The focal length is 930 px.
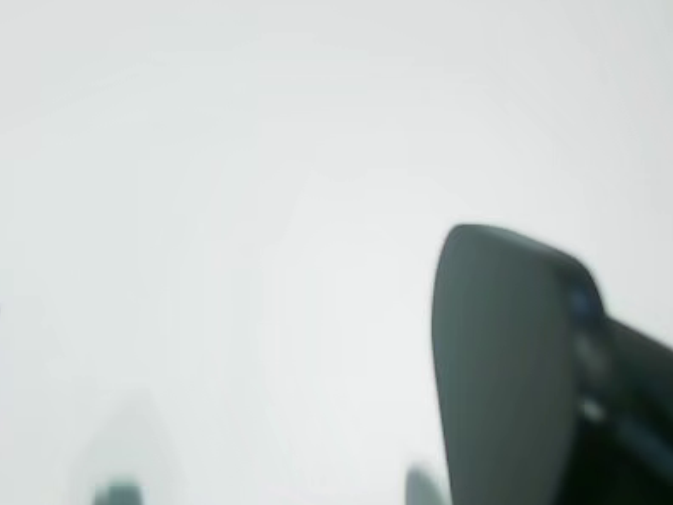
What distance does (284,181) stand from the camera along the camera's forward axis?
0.20 m

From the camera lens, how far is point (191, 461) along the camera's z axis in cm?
18.5

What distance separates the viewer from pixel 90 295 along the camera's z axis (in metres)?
0.20

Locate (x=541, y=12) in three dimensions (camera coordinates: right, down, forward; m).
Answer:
(0.043, -0.050, 0.209)

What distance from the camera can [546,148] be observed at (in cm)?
20.0

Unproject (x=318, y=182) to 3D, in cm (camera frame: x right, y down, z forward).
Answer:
(-0.4, -1.4, 20.1)

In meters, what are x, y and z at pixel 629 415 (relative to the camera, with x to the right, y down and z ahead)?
(0.023, 0.013, 0.075)

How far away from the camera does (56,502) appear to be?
7.25 inches

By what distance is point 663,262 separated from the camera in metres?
0.19

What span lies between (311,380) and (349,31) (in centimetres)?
7.7

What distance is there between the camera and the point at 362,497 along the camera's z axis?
7.15 inches

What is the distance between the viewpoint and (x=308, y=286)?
195 millimetres

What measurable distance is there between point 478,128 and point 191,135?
0.202ft

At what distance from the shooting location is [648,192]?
19.6cm
